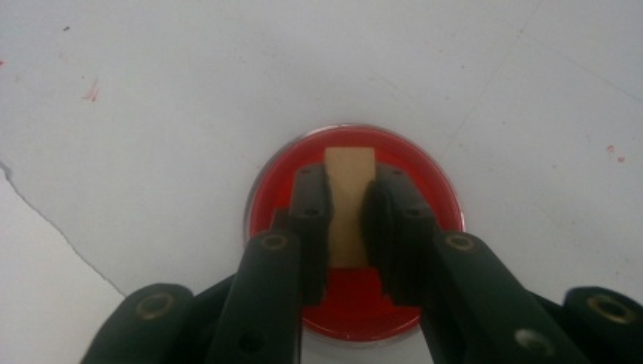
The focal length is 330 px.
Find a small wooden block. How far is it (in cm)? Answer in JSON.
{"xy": [349, 163], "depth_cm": 9.4}
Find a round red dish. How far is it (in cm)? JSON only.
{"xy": [355, 316], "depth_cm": 10.8}
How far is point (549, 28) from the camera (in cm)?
16.3
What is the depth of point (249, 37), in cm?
15.2
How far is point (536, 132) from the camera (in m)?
0.146
